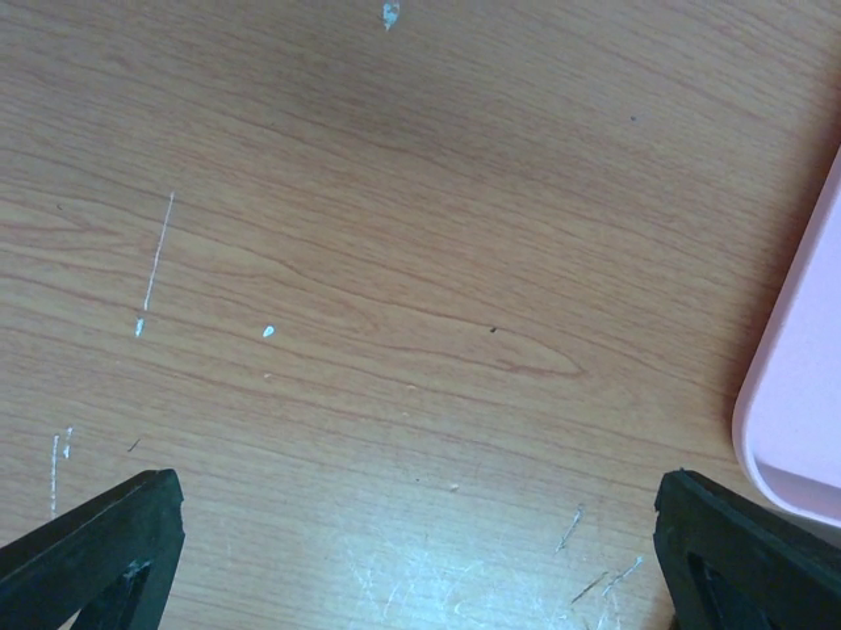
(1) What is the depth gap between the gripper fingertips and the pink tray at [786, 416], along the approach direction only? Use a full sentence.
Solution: Looking down the gripper's axis, the fingertips are behind the pink tray at [786, 416] by 8.5 centimeters.
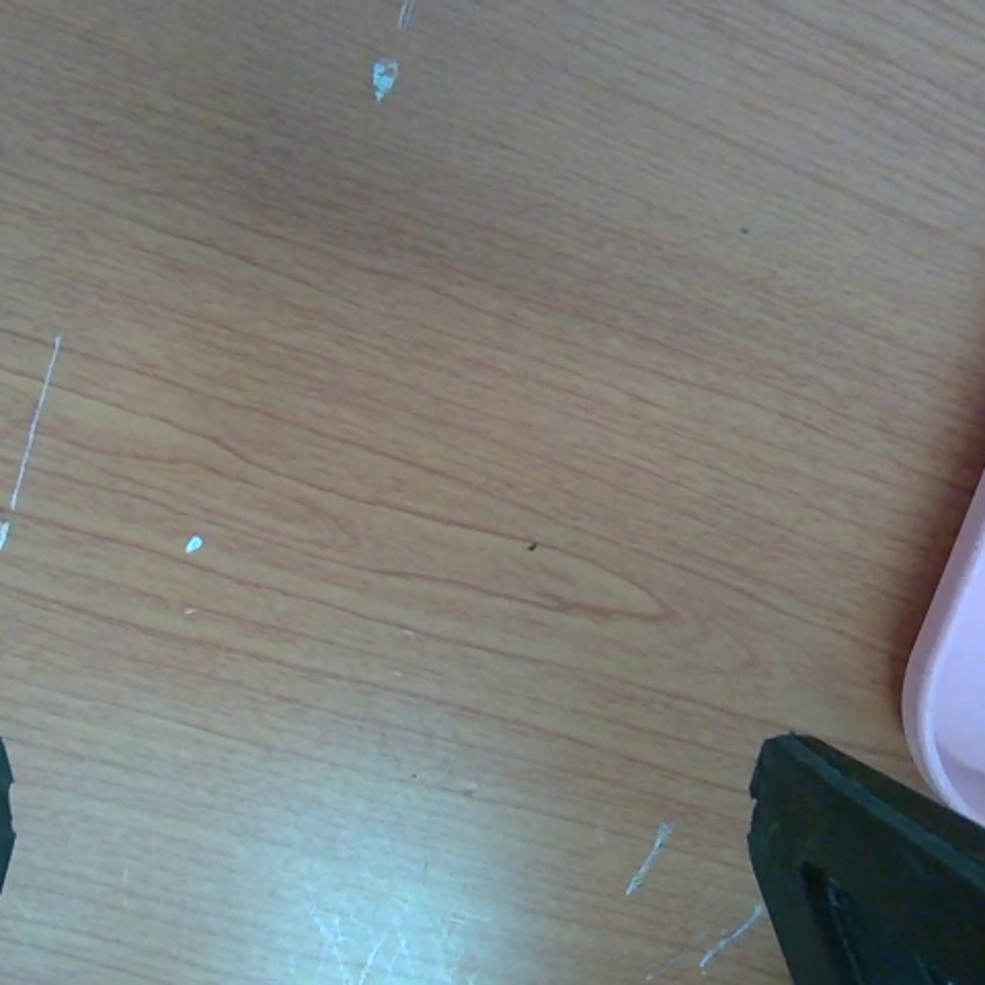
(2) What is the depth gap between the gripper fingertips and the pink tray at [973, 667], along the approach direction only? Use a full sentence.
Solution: Looking down the gripper's axis, the fingertips are behind the pink tray at [973, 667] by 8.4 centimeters.
